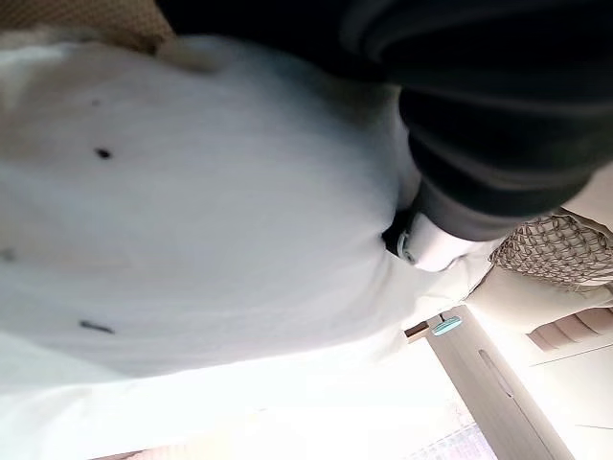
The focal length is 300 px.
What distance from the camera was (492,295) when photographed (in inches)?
38.42

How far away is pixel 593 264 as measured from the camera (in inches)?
27.50

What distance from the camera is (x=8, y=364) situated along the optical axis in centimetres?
18.7
